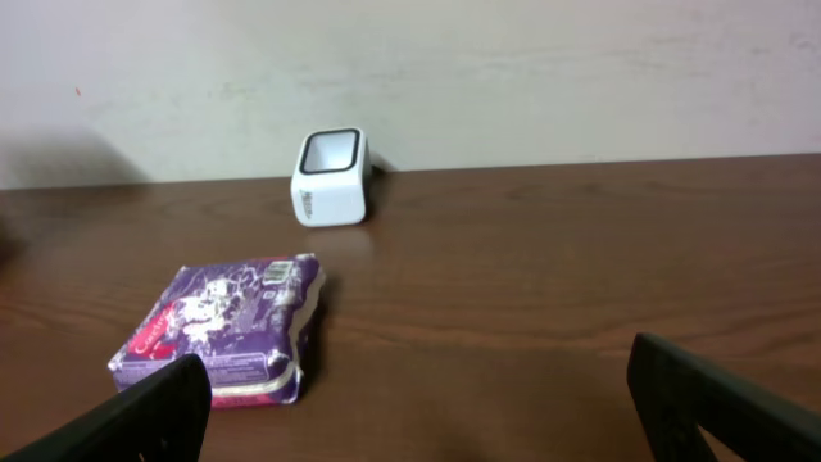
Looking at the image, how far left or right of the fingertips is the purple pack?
12.7 cm to the left

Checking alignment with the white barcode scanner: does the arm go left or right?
Left

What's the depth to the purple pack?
30.0 cm

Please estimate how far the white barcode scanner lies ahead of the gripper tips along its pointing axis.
40.5 cm

